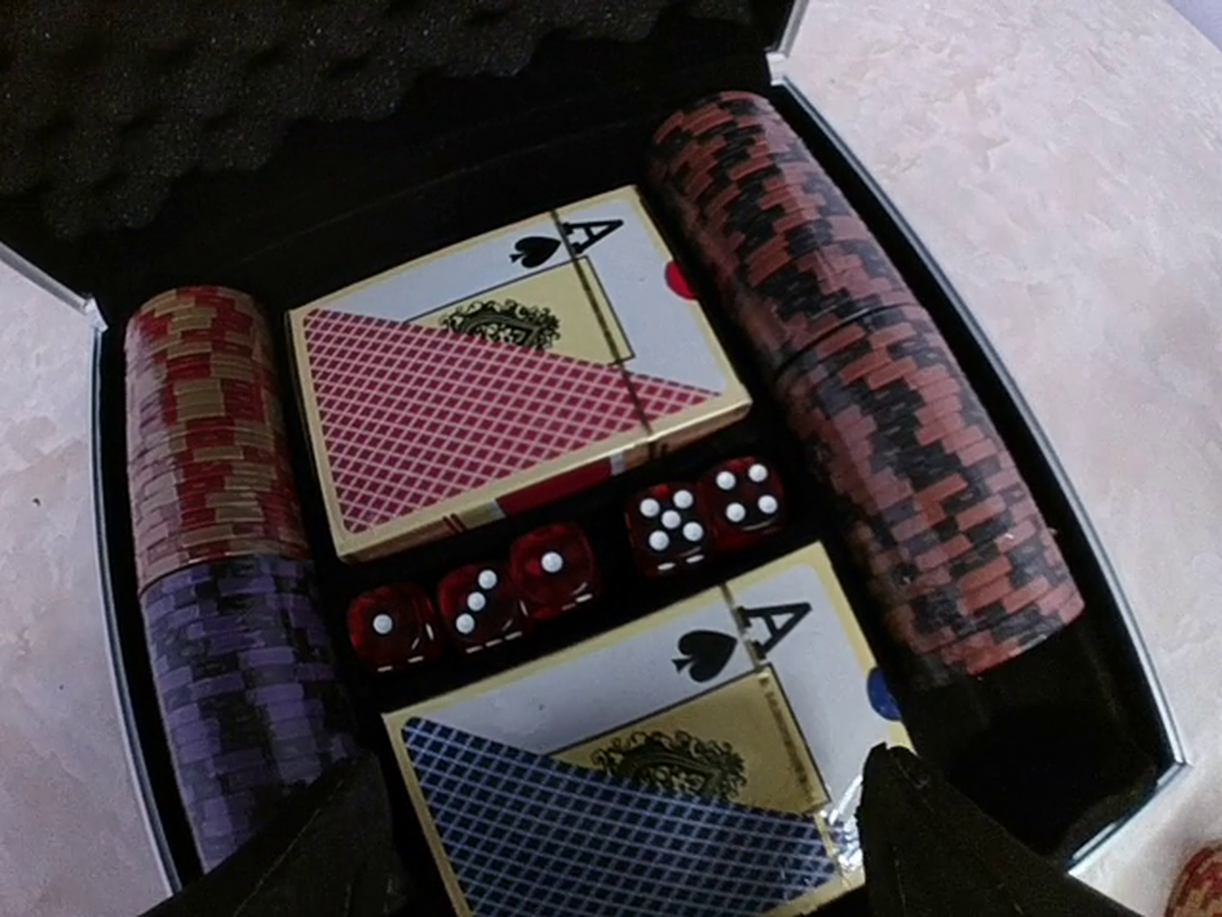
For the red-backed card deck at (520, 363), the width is 8.9 centimetres.
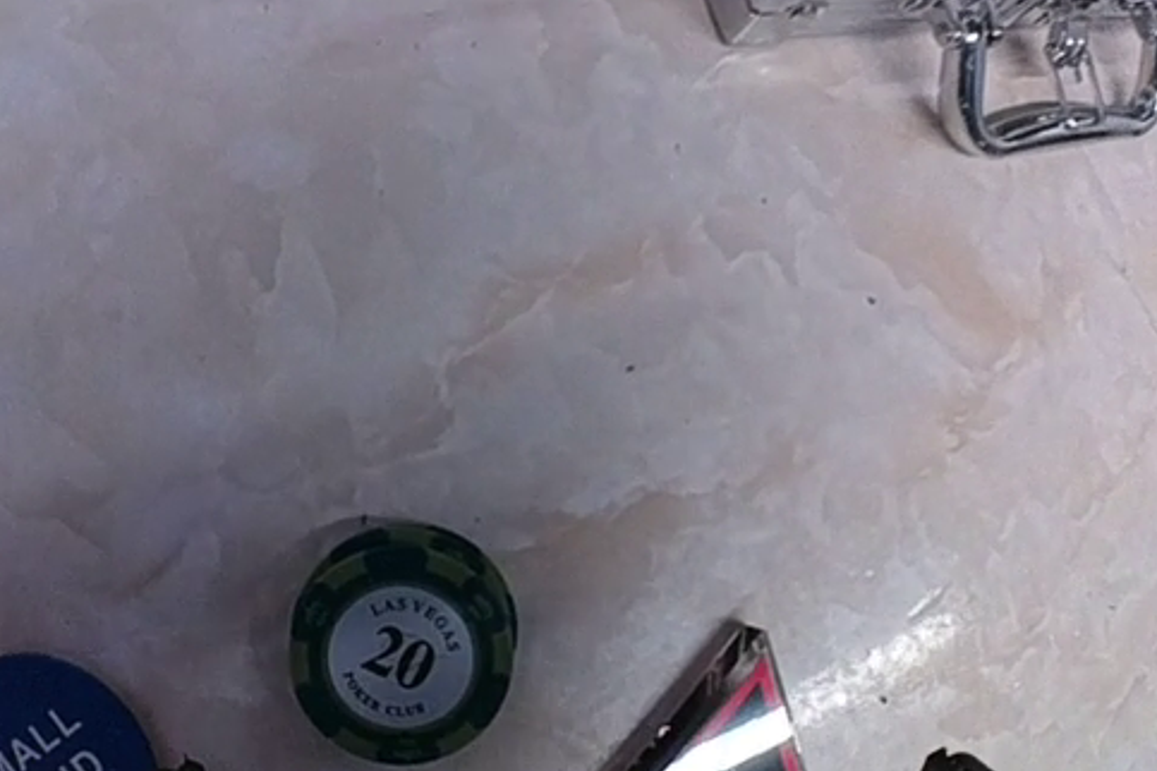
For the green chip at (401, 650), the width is 3.9 centimetres.
